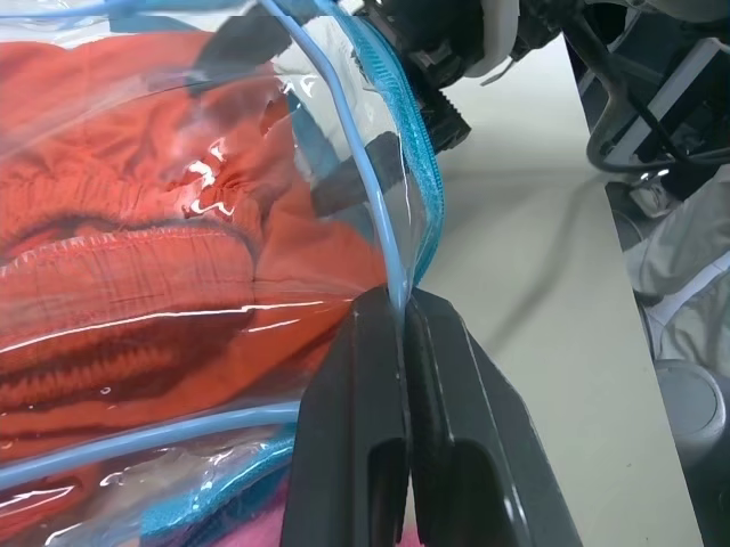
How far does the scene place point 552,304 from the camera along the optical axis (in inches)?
7.62

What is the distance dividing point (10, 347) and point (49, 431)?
0.81 inches

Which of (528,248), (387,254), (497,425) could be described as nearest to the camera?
(497,425)

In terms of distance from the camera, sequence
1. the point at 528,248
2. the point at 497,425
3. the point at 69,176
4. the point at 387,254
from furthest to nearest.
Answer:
1. the point at 528,248
2. the point at 69,176
3. the point at 387,254
4. the point at 497,425

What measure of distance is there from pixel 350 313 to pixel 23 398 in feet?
0.25

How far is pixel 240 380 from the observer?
0.330 feet

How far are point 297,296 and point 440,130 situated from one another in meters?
0.13

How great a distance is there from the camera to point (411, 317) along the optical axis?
0.08m

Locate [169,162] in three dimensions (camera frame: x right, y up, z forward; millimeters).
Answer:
(-66, 38, 152)

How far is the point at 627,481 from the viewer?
5.77 inches

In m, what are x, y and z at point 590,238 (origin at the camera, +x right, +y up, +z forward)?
(0.115, 0.019, 0.229)

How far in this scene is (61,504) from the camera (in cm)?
9.0

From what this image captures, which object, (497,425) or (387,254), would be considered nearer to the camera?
(497,425)

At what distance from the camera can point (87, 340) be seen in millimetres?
103

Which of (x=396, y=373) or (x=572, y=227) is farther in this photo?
(x=572, y=227)

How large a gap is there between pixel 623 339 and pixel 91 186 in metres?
0.21

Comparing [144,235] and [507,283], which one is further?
[507,283]

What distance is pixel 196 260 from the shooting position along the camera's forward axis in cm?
11.7

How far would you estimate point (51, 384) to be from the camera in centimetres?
9.8

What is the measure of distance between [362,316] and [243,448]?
39mm

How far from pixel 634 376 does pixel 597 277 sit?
0.170 feet

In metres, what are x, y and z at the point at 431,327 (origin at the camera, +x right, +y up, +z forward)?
(0.011, -0.009, 0.074)

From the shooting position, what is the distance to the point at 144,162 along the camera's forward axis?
15.2 centimetres
